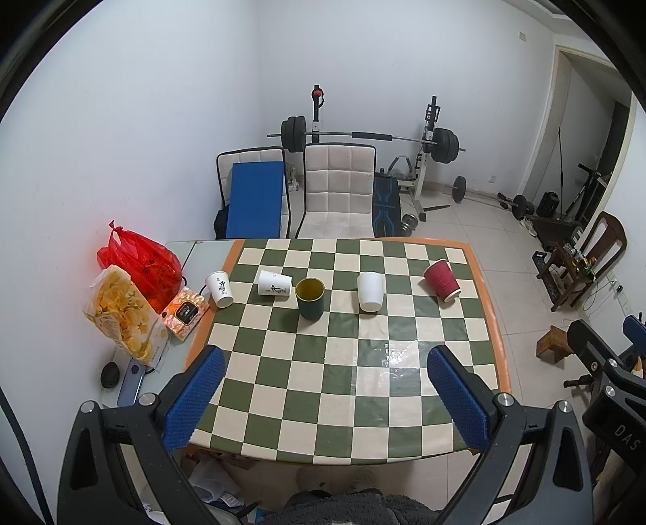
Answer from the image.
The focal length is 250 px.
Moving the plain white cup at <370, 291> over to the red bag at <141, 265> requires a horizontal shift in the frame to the left.
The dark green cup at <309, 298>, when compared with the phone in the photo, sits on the right.
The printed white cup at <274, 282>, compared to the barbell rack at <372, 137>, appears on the left side in the image.
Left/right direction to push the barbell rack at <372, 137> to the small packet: left.
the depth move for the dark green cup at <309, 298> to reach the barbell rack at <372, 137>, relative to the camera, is farther
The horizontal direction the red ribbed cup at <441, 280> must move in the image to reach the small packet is left.
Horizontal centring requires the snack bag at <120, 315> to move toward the right.
